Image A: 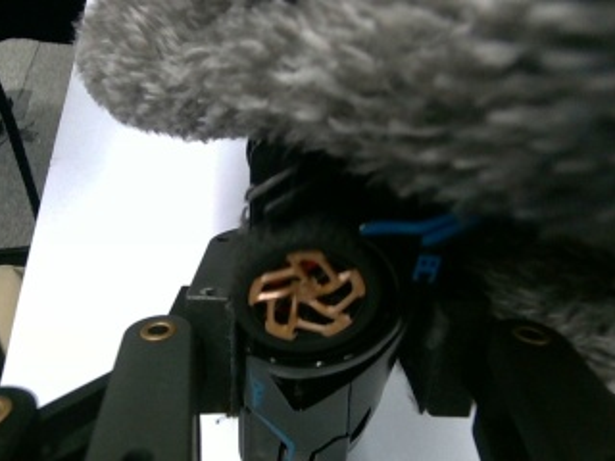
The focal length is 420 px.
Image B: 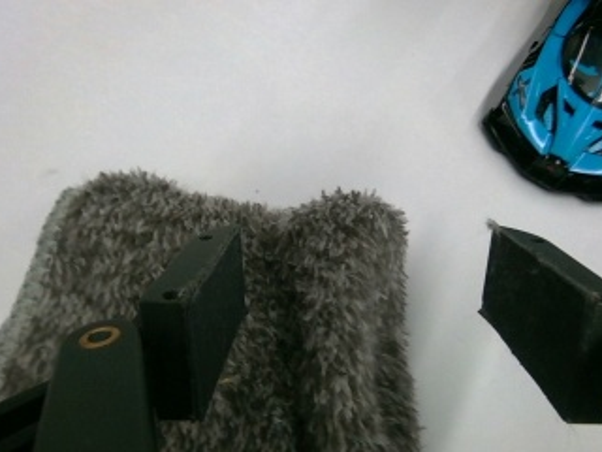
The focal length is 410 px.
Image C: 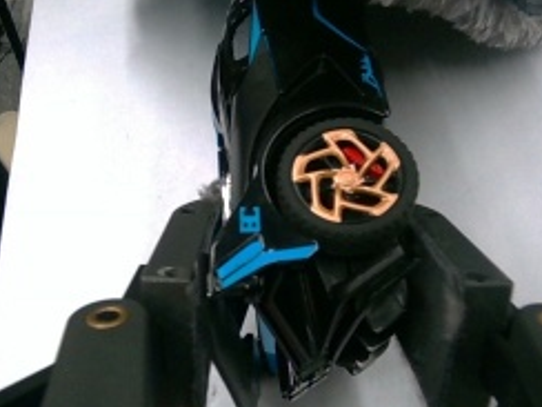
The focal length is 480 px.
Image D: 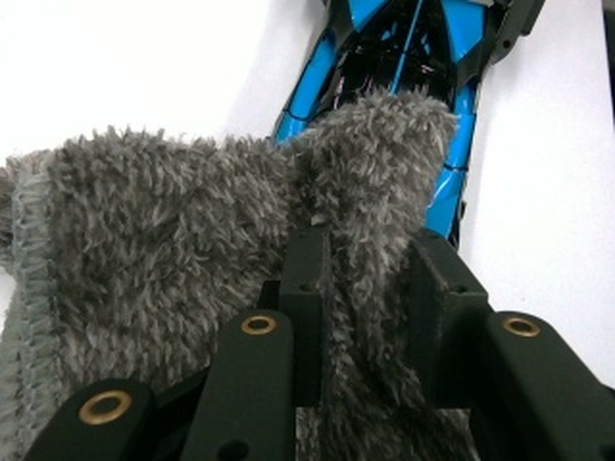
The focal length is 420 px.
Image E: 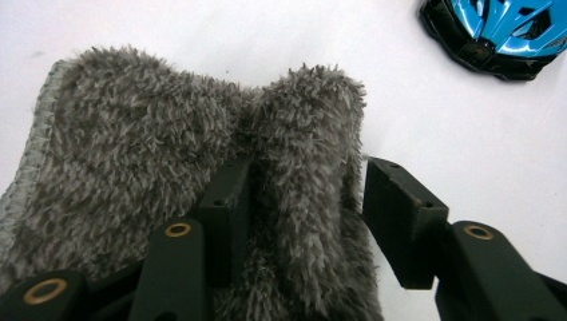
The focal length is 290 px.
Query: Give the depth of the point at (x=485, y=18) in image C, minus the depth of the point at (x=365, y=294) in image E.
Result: 2.6 inches.
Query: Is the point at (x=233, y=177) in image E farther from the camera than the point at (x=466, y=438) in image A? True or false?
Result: False.
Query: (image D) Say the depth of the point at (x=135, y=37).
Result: 7.0 inches.
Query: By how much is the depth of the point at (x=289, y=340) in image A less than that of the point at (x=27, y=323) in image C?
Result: 2.5 inches.
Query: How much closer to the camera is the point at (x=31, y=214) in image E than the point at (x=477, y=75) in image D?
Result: 2.8 inches.
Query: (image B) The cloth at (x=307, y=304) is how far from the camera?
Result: 4.3 inches.
